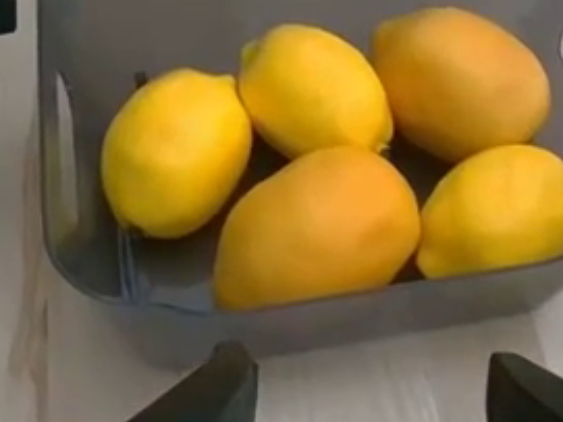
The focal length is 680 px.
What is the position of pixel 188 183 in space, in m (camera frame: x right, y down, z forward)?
(-0.033, -0.009, 0.241)

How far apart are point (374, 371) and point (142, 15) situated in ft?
0.534

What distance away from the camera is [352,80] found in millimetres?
256

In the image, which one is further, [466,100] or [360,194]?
[466,100]

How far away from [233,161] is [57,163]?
2.68 inches

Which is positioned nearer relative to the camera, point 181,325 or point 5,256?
point 181,325

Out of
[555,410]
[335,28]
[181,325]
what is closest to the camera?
[555,410]

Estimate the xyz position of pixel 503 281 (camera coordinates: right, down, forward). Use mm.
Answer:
(74, 23, 216)

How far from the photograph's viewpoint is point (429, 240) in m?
0.237

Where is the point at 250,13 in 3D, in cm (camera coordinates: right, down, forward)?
(-1.2, -7.8, 27.5)

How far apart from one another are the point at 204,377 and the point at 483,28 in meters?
0.216

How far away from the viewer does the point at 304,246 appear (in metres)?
0.216

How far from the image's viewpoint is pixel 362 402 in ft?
0.798

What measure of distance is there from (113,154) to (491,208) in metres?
0.134

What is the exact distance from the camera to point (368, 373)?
0.249 m

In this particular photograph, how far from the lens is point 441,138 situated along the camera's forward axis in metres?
0.263

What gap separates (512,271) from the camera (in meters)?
0.209

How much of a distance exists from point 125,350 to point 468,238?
13.3 cm

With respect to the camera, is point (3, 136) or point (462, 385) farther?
point (3, 136)

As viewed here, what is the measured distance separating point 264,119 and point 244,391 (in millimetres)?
186

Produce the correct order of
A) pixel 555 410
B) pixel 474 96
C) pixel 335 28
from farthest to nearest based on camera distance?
pixel 335 28
pixel 474 96
pixel 555 410

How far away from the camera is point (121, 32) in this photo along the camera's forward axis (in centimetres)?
26.9

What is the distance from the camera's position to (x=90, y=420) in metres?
0.238
